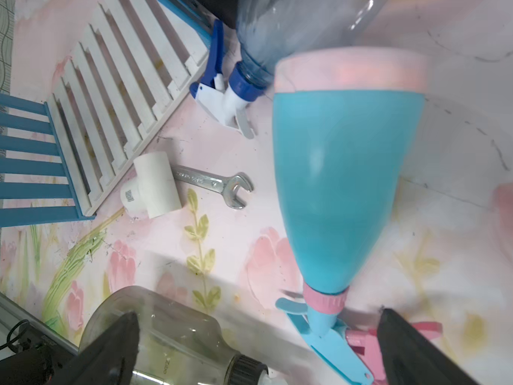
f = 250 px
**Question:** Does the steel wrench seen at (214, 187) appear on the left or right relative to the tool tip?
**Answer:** Left

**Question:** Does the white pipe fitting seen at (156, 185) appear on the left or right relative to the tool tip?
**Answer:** Left

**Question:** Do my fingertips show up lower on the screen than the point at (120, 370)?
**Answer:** No

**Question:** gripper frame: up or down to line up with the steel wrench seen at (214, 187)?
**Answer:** Down

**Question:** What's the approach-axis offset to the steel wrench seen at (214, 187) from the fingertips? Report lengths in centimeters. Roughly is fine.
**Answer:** 16 centimeters

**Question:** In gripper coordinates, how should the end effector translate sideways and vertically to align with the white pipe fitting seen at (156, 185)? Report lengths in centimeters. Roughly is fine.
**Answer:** Left by 10 centimeters; down by 3 centimeters

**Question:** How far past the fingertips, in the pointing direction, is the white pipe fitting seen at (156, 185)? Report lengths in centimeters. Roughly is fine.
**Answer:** 16 centimeters

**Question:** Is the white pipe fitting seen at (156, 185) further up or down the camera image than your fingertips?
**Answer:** Up

